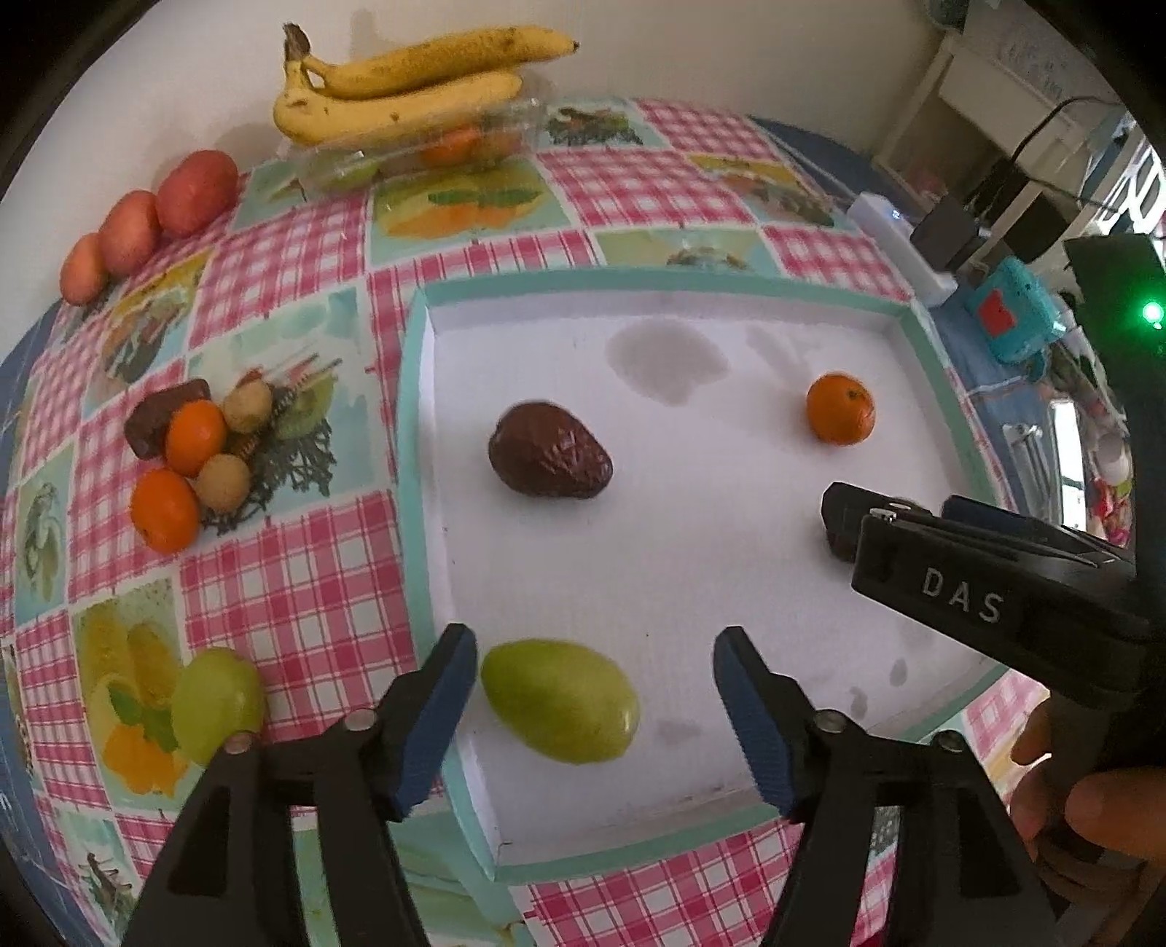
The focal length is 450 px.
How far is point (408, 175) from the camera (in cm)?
23.0
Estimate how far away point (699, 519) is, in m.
0.183
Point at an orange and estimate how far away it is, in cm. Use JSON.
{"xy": [839, 406], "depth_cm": 18.2}
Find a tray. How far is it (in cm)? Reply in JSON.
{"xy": [690, 373], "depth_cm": 20.5}
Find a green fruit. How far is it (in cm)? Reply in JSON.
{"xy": [565, 698], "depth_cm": 12.9}
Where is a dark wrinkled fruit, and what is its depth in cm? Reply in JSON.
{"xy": [544, 452], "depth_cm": 15.3}
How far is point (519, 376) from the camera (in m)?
0.192
